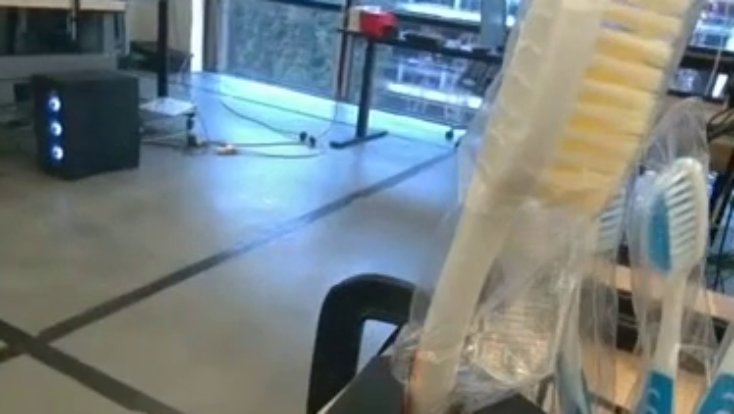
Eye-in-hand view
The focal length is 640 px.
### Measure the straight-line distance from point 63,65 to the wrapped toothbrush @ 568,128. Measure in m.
I'd say 3.593 m.

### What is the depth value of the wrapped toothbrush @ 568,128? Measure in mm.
It's 79 mm away.

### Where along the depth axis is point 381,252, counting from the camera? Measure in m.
Roughly 2.815 m from the viewpoint.

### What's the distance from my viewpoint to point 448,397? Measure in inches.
I'd say 3.3 in.

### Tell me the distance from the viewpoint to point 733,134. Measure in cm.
150.6 cm, roughly.

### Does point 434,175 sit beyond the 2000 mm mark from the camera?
Yes.

